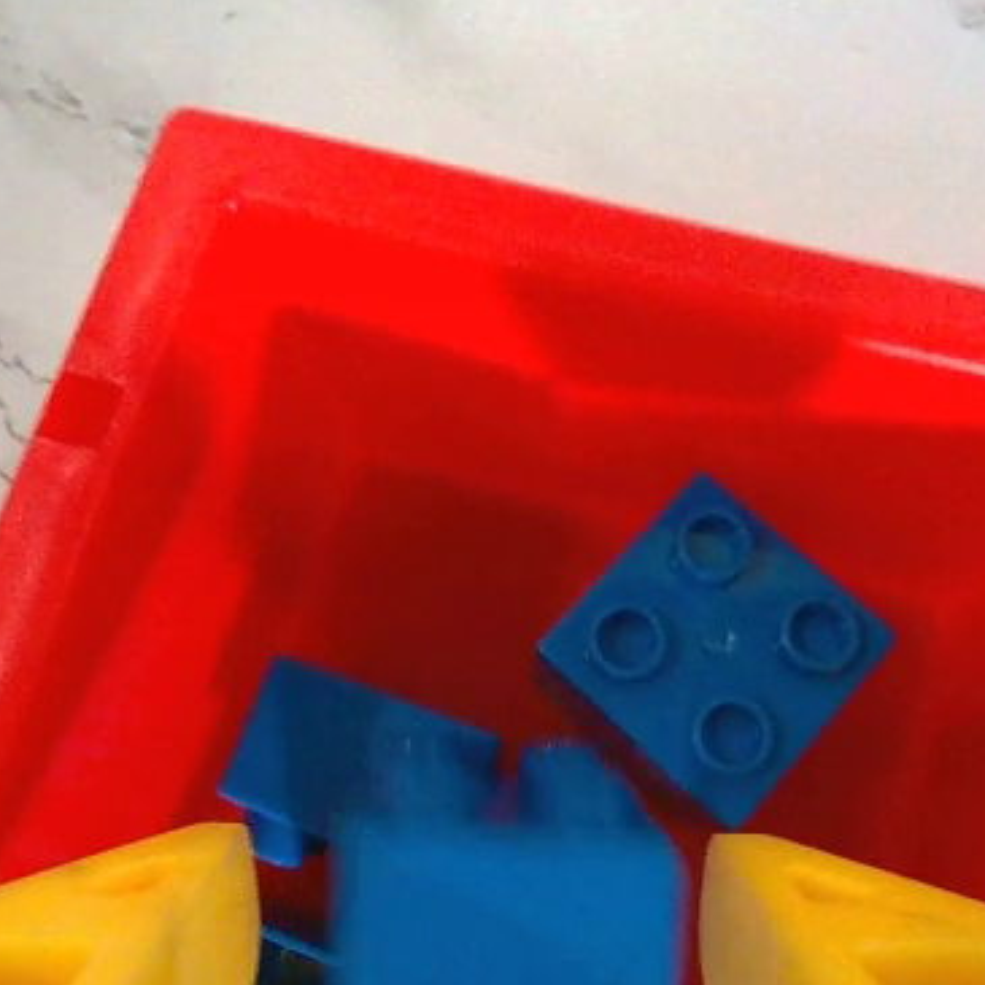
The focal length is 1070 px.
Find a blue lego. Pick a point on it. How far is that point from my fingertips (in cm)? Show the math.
Where the fingertips would meet: pixel (481, 885), depth ≈ 9.3 cm
Blue lego: pixel (719, 649), depth ≈ 12.7 cm
Ahead = object depth − fingertip depth = 12.7 − 9.3 = 3.4 cm
Right of the fingertips ≈ 2.9 cm
Down from the fingertips ≈ -1.5 cm
Distance = √(ahead² + right² + down²) = √(3.4² + 2.9² + (-1.5)²) = 4.7 cm
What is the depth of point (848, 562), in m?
0.154
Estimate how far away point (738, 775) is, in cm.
12.4
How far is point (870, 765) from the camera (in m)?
0.159
